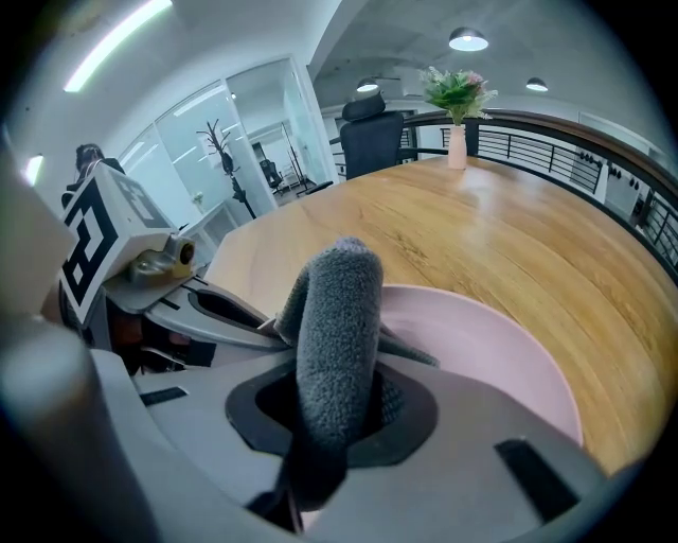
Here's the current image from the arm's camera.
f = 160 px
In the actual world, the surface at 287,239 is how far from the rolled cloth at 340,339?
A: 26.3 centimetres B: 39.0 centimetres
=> A
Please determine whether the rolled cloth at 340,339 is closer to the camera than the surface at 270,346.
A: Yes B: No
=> A
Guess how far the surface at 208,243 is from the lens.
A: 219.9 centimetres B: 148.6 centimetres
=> B
